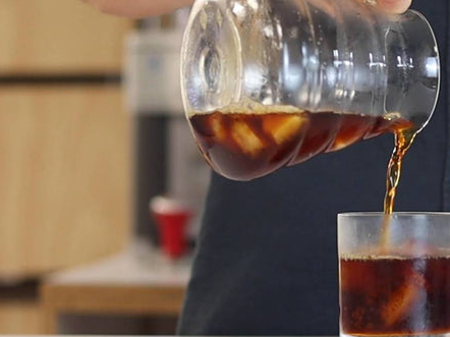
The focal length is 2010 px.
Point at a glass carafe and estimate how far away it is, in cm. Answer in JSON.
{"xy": [297, 70], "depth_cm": 126.4}
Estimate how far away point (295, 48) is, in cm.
126.1
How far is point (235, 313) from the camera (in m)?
1.732
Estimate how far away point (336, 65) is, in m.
1.300
